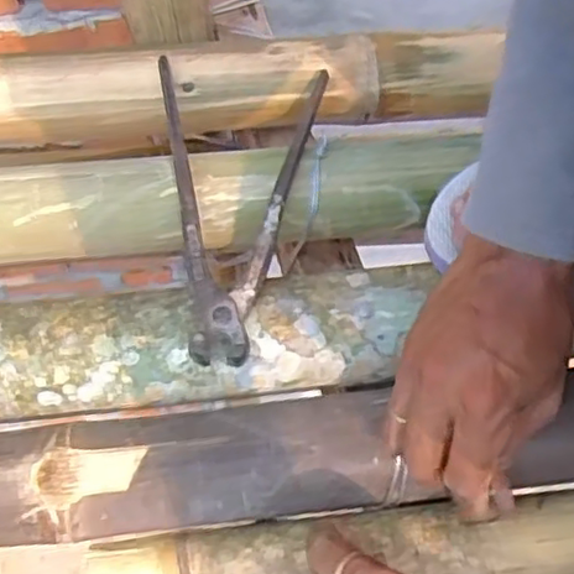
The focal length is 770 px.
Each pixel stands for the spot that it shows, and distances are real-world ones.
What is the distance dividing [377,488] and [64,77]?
0.330 m

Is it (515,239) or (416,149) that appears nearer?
(515,239)

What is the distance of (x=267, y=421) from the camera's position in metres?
0.433

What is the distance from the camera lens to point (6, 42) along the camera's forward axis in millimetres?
890

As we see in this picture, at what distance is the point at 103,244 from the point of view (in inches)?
19.53

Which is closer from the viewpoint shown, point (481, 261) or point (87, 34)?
point (481, 261)

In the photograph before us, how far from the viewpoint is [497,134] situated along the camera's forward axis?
14.19 inches

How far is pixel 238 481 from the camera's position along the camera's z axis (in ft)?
1.373

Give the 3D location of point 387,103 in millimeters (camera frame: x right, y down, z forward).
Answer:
(71, -130, 541)

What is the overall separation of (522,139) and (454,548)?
21.3 centimetres

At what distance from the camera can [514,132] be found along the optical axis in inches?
13.96

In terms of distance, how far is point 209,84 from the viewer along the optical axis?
0.519 meters

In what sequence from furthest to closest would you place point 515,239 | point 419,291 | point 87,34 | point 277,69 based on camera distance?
point 87,34, point 277,69, point 419,291, point 515,239

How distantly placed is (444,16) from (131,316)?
2.247 feet

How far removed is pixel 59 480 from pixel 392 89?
0.332m

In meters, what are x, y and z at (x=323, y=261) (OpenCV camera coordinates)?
(0.025, -0.018, 0.537)

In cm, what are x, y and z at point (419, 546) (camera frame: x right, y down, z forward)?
(6.8, 13.2, 42.0)

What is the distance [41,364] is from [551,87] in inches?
11.89

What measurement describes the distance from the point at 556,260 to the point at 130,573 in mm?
265

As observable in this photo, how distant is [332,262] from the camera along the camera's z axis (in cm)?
53.8

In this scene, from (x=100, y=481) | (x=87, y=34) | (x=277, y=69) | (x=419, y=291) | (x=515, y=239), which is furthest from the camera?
(x=87, y=34)

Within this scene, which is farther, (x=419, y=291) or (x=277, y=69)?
(x=277, y=69)

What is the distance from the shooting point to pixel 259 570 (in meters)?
0.412
